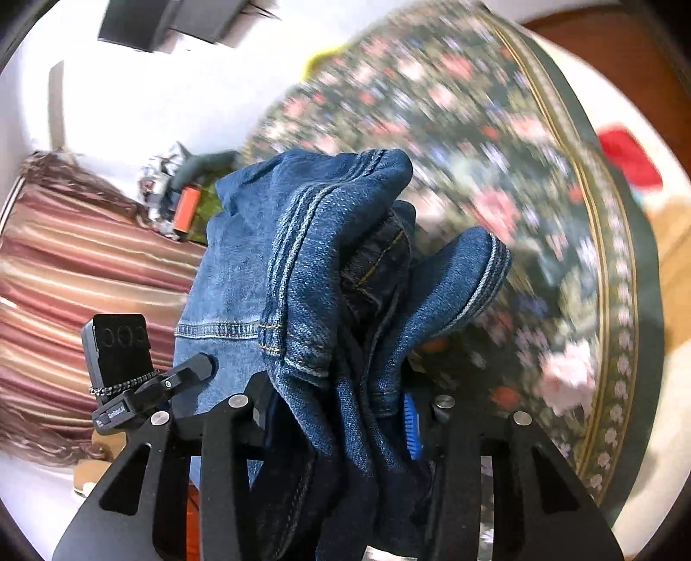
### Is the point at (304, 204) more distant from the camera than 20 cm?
Nope

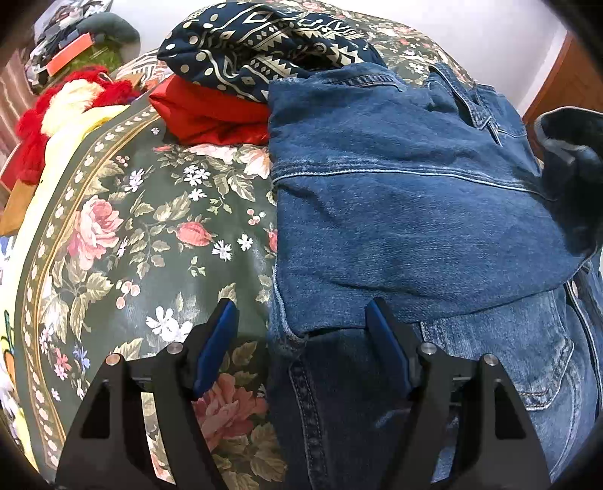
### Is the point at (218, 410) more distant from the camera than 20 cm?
Nope

